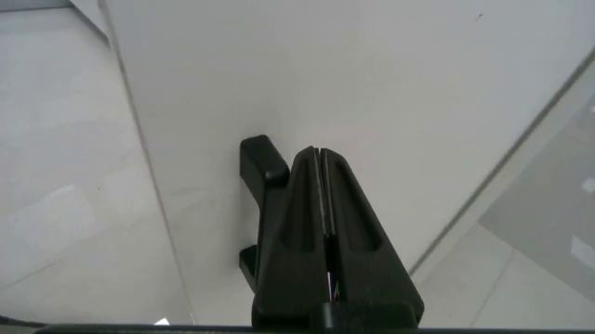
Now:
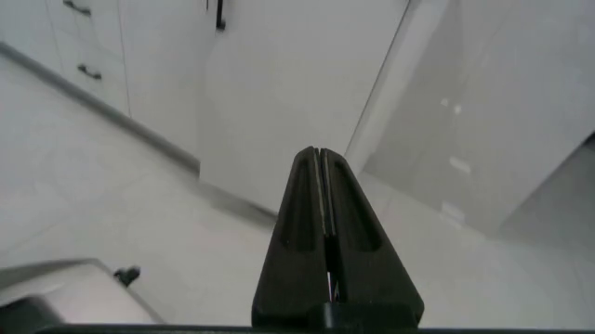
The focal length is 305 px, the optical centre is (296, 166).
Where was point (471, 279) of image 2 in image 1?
out of view
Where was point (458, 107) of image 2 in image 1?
out of view
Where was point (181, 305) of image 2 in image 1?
out of view
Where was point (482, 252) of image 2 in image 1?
out of view
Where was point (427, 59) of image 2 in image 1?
out of view
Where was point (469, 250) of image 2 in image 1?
out of view
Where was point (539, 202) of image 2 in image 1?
out of view
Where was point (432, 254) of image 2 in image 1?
out of view
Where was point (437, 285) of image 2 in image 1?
out of view
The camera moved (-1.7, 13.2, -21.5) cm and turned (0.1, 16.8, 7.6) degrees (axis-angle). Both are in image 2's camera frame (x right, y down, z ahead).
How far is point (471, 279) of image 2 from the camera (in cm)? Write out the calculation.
Match in image 1: out of view, so can't triangulate
Estimated depth: about 103.1 cm
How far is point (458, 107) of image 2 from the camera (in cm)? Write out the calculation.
Match in image 1: out of view, so can't triangulate
Estimated depth: about 110.7 cm
